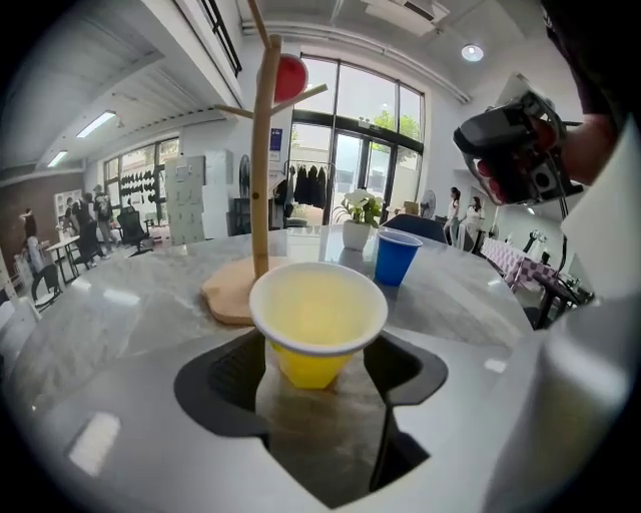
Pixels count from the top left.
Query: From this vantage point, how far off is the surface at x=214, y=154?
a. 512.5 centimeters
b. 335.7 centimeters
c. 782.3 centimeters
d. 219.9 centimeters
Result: d
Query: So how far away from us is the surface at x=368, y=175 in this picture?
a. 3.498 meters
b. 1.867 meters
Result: a
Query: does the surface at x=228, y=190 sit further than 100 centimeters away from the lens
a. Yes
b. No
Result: a
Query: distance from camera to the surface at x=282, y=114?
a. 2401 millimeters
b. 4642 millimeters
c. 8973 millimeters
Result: a
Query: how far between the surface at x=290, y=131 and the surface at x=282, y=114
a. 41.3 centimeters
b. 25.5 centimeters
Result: a
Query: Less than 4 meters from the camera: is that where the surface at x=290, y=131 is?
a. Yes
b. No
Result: a
